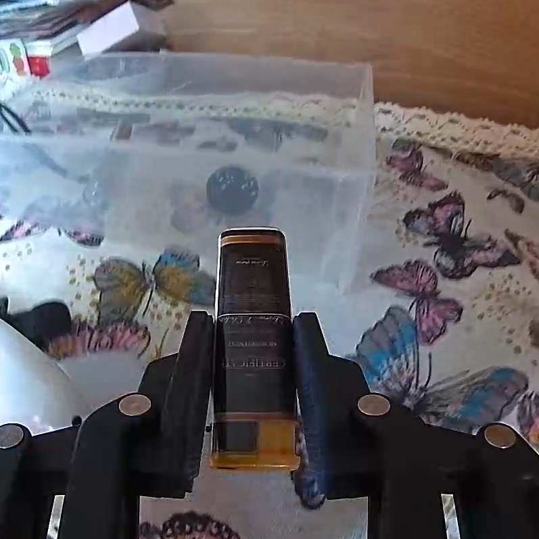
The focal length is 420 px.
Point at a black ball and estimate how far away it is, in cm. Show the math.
Pixel: (233, 186)
Edges: (206, 182), (257, 199)
Size in the image = sqrt((257 - 206)^2 + (199 - 182)^2) = 54 px
Real size ≈ 2.6 cm
Depth = focal length * real size / size in the image = 420 * 2.6 / 54 = 20.2 cm
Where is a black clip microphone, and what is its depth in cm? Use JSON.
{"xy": [37, 318], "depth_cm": 18.7}
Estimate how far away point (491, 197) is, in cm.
27.6
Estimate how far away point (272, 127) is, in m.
0.363
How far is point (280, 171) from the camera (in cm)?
18.4
